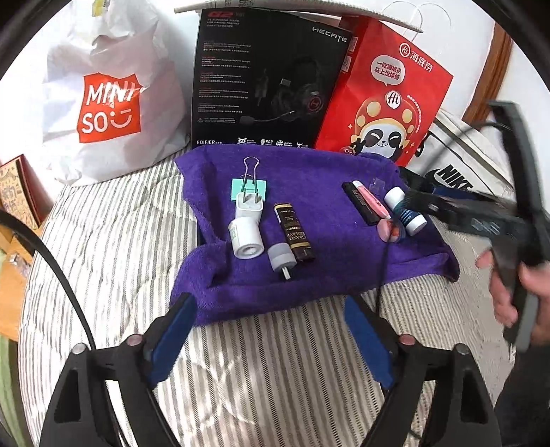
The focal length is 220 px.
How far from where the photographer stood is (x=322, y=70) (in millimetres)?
253

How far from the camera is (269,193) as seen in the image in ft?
0.902

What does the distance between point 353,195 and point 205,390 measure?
0.297 m

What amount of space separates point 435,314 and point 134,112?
439 mm

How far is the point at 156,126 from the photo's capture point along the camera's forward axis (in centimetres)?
22.7

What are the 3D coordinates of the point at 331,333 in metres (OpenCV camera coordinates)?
(0.054, 0.102, 0.179)

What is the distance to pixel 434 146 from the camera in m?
0.352

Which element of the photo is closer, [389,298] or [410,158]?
[389,298]

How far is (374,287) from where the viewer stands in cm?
21.8

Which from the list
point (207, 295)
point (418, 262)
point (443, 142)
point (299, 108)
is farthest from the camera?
point (443, 142)

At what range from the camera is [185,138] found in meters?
0.301

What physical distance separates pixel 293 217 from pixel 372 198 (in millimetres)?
142

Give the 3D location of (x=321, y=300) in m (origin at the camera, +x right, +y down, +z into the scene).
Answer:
(0.046, 0.075, 0.199)

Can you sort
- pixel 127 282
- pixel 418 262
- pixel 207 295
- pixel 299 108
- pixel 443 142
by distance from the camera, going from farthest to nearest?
1. pixel 443 142
2. pixel 299 108
3. pixel 418 262
4. pixel 127 282
5. pixel 207 295

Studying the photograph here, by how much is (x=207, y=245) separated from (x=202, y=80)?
223mm

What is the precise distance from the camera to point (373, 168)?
1.141 ft

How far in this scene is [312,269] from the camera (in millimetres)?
216

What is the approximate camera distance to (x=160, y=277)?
0.592 feet

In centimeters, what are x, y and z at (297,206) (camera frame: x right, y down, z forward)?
(2.8, -2.1, 27.0)

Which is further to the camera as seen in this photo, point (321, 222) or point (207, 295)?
point (321, 222)

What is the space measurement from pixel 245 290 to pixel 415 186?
43.3 centimetres

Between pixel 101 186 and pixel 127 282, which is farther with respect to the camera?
pixel 101 186

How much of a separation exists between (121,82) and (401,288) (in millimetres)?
393
